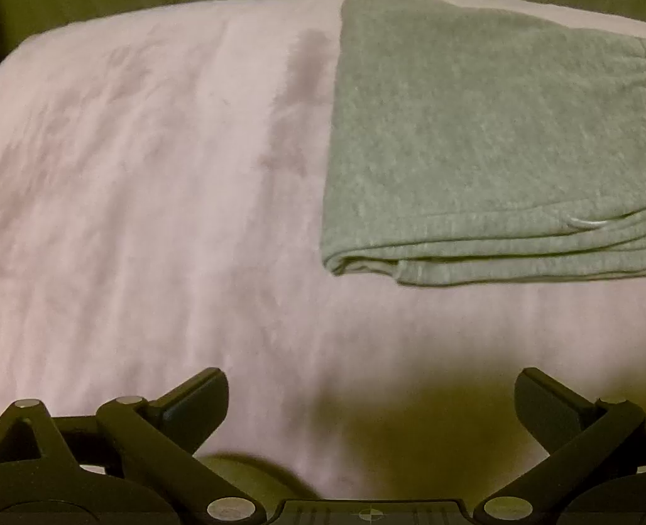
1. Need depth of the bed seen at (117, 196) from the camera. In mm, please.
Roughly 393 millimetres.
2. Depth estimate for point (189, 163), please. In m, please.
The depth is 0.396 metres.
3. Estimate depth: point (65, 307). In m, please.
Close to 0.345 metres.
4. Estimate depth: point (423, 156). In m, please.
Point (423, 156) sits about 0.290 metres away.
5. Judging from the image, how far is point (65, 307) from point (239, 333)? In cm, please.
Around 15.7 centimetres, point to point.
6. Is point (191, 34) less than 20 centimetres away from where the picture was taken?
no
